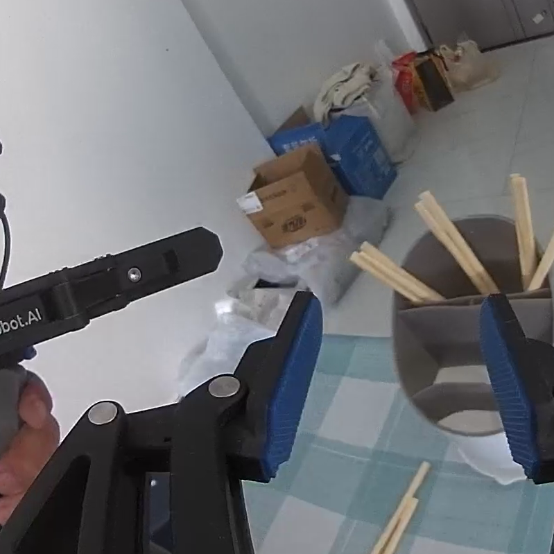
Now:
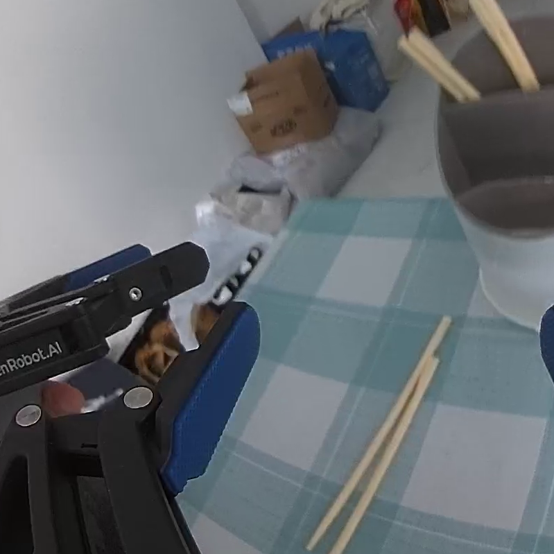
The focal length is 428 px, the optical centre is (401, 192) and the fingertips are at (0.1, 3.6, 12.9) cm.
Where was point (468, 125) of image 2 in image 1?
[424, 324]
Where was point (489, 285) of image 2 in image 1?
[461, 446]
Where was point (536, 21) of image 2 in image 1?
[481, 222]
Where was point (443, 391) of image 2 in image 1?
[421, 526]
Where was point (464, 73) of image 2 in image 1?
[417, 275]
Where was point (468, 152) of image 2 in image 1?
[429, 342]
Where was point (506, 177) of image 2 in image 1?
[467, 365]
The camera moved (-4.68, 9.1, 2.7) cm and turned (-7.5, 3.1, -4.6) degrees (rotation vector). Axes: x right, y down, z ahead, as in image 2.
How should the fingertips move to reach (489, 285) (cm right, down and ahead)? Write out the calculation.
Match in image 1: (461, 446)
Lens distortion: too large to triangulate
Depth: about 28.2 cm
Right of the camera: about 6.0 cm
Down from the camera: about 6.3 cm
Offset = (right, down, depth) - fingertips = (6.0, 6.3, 28.2) - (0.1, 3.6, 12.9) = (5.9, 2.7, 15.3) cm
Between the fingers? no
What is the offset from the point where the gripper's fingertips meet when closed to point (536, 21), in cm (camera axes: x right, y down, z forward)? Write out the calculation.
Match in image 1: (481, 222)
Lens distortion: too large to triangulate
Depth: about 23.5 cm
Right of the camera: about 8.1 cm
Down from the camera: about -10.3 cm
Offset = (right, down, depth) - fingertips = (8.1, -10.3, 23.5) - (0.1, 3.6, 12.9) = (8.0, -13.9, 10.6) cm
Between the fingers? no
